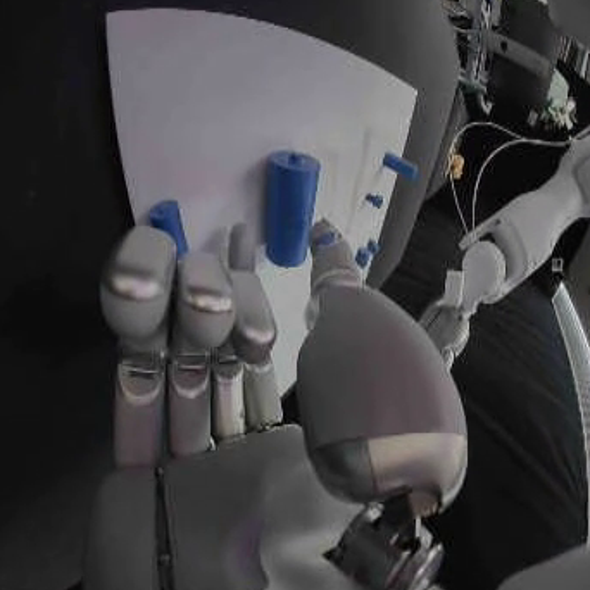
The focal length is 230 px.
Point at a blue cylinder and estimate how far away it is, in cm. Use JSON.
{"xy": [292, 178], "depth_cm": 12.7}
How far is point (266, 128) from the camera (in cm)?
13.0
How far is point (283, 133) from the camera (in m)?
0.141
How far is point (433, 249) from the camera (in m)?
1.694
